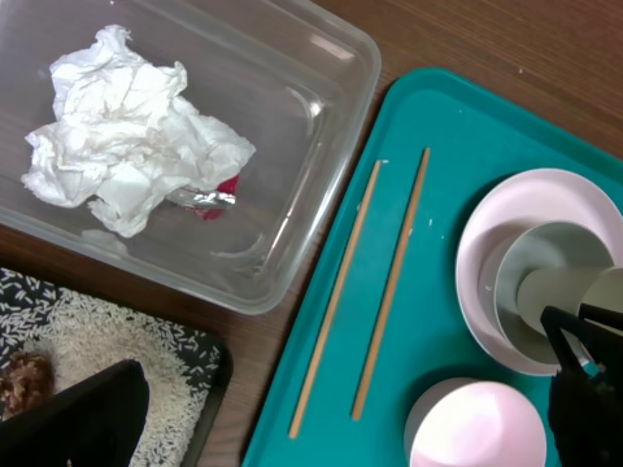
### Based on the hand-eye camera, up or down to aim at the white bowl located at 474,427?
down

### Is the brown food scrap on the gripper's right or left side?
left

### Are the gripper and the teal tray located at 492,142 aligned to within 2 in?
no

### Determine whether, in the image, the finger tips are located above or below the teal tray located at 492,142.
below

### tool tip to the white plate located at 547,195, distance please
14.0 in

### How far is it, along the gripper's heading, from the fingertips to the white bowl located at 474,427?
7.3 in

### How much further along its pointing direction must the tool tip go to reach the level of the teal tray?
12.5 in

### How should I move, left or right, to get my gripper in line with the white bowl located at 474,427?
right

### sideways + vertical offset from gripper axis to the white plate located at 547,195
right 7.2 in, then down 2.6 in

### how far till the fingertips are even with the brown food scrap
5.6 in

